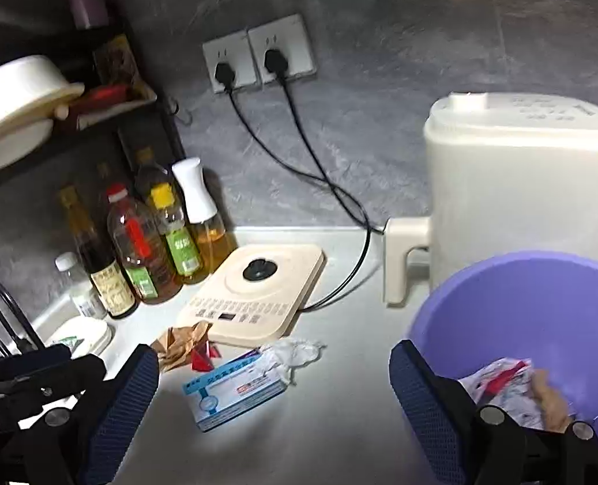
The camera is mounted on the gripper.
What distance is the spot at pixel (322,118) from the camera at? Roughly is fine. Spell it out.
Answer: Forty-nine centimetres
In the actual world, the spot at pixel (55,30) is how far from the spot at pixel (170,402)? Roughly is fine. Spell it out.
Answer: Sixty-nine centimetres
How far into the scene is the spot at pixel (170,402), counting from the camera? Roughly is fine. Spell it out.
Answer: Thirty-eight centimetres
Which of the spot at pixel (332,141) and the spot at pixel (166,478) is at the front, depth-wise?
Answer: The spot at pixel (166,478)
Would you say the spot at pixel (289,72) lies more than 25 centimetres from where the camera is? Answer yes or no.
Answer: Yes
